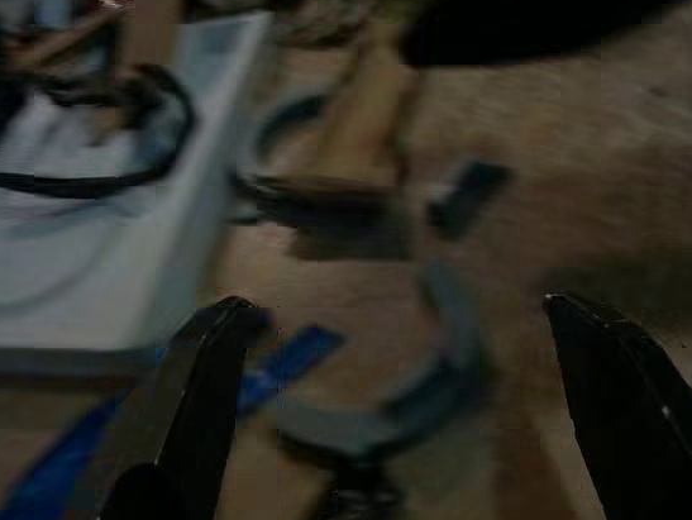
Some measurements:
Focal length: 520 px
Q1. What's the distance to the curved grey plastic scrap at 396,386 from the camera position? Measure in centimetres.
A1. Maybe 12.6 centimetres.

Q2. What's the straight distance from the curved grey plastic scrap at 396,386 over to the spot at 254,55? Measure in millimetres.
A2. They're about 175 millimetres apart.

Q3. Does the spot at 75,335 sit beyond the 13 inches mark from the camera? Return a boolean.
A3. false

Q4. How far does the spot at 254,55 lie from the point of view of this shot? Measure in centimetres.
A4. It's roughly 23.5 centimetres from the lens.

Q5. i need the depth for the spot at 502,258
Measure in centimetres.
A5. Around 15.0 centimetres.

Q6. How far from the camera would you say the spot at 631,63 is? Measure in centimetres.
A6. 19.1 centimetres, roughly.

